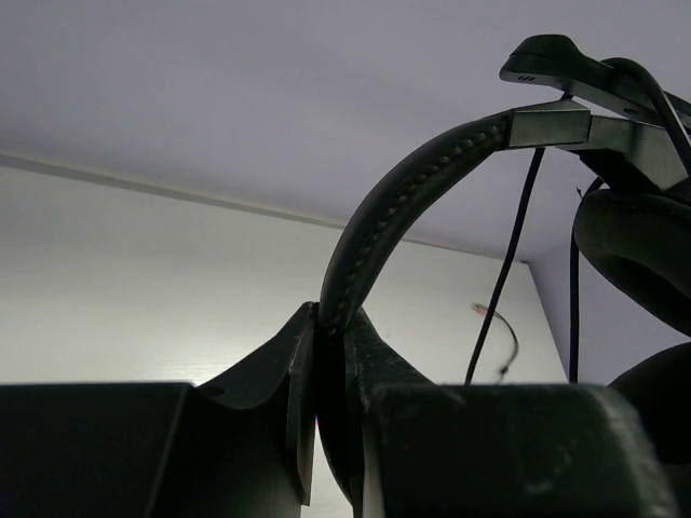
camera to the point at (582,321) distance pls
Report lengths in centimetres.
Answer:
88.9
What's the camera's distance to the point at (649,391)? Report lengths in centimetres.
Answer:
15.1
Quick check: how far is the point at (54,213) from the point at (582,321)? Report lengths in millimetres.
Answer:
955
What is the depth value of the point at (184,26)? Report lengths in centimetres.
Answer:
40.6
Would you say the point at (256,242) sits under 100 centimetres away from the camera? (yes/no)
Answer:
yes
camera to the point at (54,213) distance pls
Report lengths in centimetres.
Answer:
51.9
